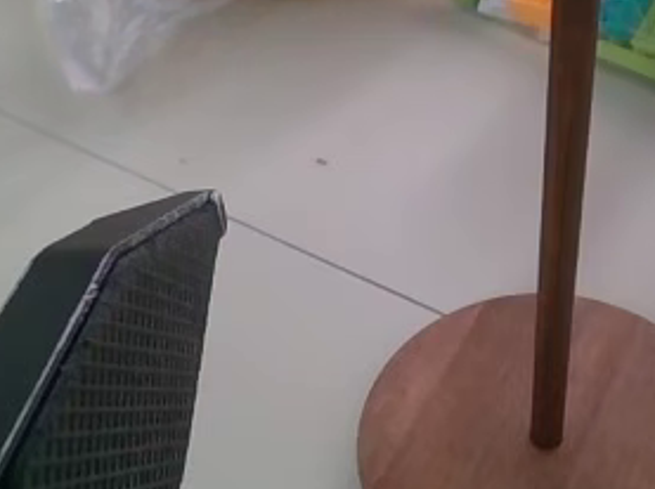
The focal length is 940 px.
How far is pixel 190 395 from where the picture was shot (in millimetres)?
94

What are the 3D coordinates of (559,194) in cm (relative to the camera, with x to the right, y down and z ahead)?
(6.3, -1.4, 25.0)

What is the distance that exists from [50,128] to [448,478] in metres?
0.313

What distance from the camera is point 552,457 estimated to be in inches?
13.03

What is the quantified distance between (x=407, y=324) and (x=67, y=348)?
0.334 metres

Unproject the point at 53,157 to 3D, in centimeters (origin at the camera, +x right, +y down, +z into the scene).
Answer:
(-14.4, -4.8, 50.9)

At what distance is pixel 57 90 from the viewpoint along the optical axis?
55.7 centimetres

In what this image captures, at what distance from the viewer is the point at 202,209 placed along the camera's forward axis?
0.321 ft

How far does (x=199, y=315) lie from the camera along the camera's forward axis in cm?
9.8

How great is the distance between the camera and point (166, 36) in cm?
57.2

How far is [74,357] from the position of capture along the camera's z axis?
6.8 centimetres

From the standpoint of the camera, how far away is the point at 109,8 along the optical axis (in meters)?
0.588

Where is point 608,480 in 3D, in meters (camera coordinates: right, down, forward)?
(0.097, 0.080, 0.320)

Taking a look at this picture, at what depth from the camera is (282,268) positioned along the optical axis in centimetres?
42.9
